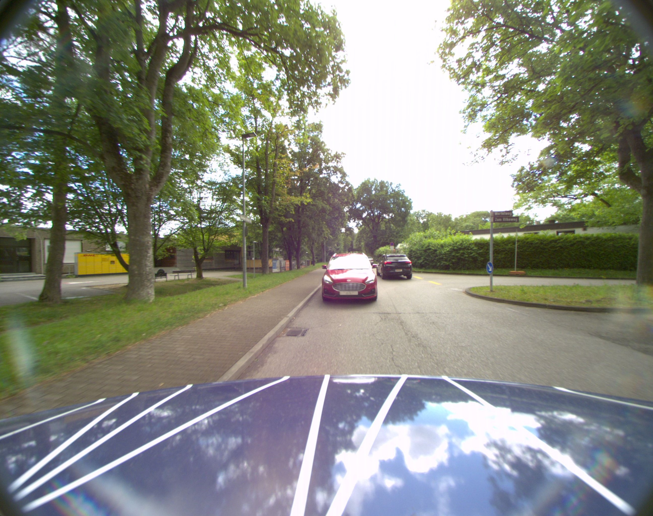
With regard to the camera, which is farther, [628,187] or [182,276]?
[182,276]

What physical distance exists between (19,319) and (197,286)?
29.8ft

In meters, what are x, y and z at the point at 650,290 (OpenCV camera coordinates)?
(9.80, 0.90, 6.97)

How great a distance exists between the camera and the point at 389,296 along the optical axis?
29.9 feet

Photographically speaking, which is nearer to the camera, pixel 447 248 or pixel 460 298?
pixel 460 298

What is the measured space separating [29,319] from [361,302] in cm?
1170

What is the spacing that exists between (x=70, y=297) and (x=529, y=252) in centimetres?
2771

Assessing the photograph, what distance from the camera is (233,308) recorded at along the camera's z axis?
264 inches

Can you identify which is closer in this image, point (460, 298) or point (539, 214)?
point (460, 298)

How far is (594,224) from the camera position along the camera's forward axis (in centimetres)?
1838

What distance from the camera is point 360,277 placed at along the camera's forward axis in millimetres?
7587

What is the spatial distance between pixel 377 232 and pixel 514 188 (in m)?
39.5

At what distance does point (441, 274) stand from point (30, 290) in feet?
90.4

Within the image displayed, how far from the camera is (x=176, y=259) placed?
27.2 metres

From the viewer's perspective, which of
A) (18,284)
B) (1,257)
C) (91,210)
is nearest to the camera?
(91,210)

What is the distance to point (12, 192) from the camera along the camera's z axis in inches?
379

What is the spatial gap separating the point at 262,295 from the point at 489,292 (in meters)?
8.68

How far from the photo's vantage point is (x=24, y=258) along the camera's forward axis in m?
19.1

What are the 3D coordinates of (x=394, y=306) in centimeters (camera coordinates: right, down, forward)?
(216, 148, 739)

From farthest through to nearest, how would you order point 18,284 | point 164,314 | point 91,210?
point 18,284 > point 91,210 > point 164,314

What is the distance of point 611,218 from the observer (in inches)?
699

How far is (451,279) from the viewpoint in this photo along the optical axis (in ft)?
48.2

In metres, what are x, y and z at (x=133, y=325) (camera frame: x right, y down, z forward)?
(-4.04, 1.34, 4.77)
